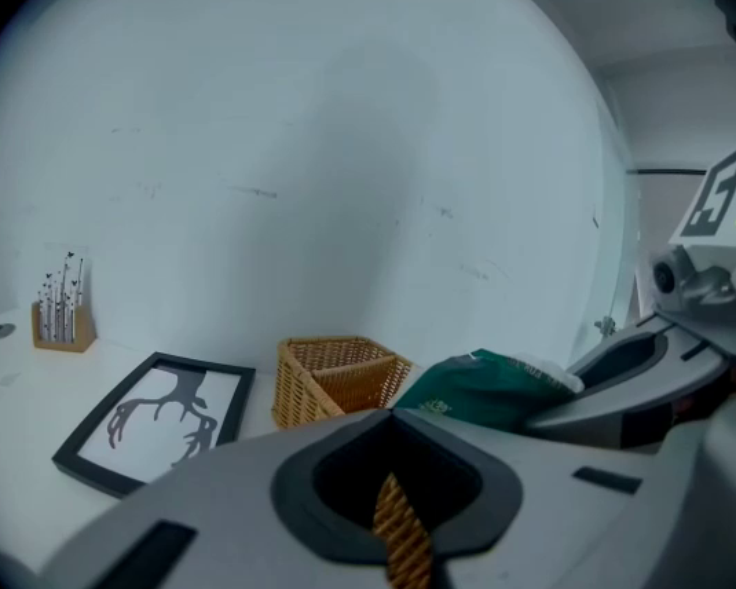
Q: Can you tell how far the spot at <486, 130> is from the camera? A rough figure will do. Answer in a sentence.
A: The spot at <486, 130> lies at roughly 32 centimetres from the camera.
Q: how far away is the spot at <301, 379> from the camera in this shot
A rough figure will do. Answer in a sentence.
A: The z-distance from the camera to the spot at <301, 379> is 16 centimetres.
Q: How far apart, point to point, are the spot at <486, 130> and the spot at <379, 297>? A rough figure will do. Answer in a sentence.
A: The direct distance between the spot at <486, 130> and the spot at <379, 297> works out to 40 centimetres.
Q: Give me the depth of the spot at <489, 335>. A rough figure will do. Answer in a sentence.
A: From the viewpoint of this photo, the spot at <489, 335> is 41 centimetres away.
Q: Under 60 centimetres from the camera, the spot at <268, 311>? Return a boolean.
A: True
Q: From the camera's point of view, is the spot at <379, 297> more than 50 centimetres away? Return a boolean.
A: False
